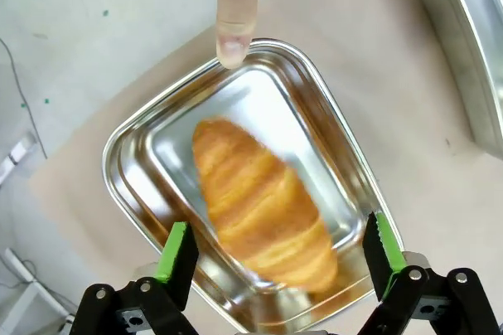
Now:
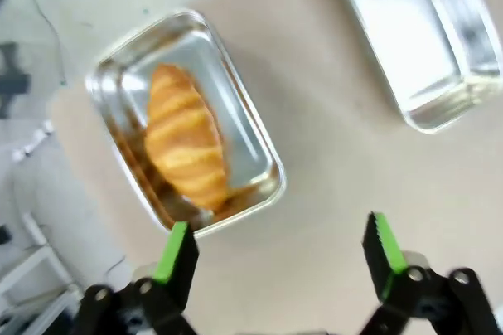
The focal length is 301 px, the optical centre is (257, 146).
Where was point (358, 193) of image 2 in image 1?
[439, 233]
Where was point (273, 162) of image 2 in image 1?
hidden
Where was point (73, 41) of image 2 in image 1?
[28, 57]
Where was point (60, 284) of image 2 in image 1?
[57, 317]
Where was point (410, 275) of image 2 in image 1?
on the gripper
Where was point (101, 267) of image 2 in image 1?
hidden
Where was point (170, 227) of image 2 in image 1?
[258, 334]
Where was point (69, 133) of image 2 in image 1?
[68, 221]
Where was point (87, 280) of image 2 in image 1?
hidden
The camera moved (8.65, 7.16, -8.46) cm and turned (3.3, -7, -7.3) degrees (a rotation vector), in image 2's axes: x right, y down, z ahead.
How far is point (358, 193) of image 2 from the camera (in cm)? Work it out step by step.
Same point in image 1: (439, 233)
Lens distortion: too large to triangulate
Estimated depth ≈ 30.3 cm
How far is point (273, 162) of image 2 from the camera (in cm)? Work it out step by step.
Same point in image 1: hidden, so can't triangulate
Estimated depth ≈ 27.6 cm
